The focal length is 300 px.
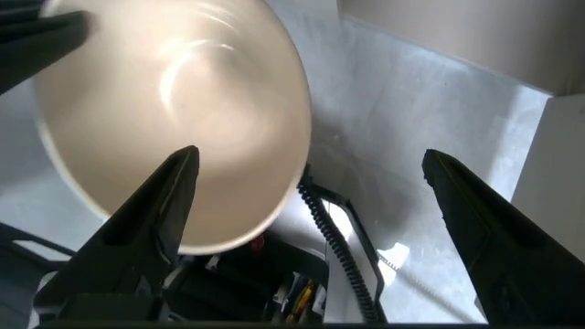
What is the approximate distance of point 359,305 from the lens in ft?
1.652

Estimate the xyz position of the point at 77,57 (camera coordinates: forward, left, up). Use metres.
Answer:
(0.172, 0.124, 0.062)

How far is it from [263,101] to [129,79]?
3.57 inches

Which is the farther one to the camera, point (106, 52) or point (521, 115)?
point (521, 115)

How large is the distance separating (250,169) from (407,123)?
56.0 cm

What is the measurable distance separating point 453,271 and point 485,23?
0.548 m

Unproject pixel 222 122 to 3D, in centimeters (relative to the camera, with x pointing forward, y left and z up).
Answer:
(22.7, 5.2, 3.2)

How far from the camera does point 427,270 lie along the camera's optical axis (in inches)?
28.77

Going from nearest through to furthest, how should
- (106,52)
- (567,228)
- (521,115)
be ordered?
1. (106,52)
2. (567,228)
3. (521,115)

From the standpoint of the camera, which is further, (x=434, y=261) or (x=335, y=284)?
(x=434, y=261)

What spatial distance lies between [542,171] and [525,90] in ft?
0.782

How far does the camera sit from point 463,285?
0.718 metres

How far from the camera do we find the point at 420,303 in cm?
74.9

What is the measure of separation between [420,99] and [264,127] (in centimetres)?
56.3

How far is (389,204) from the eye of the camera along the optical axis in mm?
722

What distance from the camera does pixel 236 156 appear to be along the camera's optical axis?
22.9 cm

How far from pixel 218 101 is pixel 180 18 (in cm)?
6.1

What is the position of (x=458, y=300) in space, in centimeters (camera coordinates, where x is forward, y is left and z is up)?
(72.8, -40.9, -33.4)

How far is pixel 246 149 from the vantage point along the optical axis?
227 mm

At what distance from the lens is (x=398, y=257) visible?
0.740 m

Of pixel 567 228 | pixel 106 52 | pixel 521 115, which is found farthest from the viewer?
pixel 521 115

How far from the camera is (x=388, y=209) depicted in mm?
726
